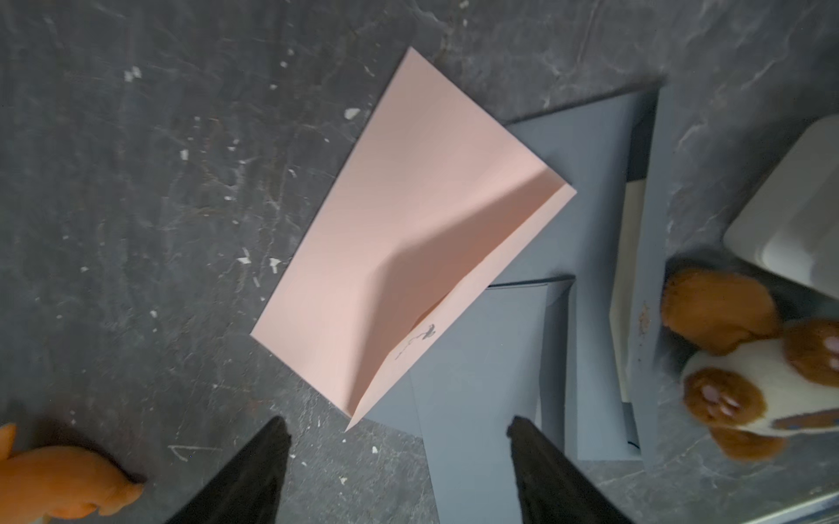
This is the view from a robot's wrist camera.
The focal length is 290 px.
Query: Moving the center of a region of interest from the toy over to the envelope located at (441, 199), is the horizontal move to the left or right?
Result: left
Query: Sweeping upward from the bottom border of the picture, would the toy be reached after the envelope?
Result: no
Query: To tap the toy on the edge farthest from the gripper, which edge should the gripper aim for, right or left as seen by the camera?
Result: right
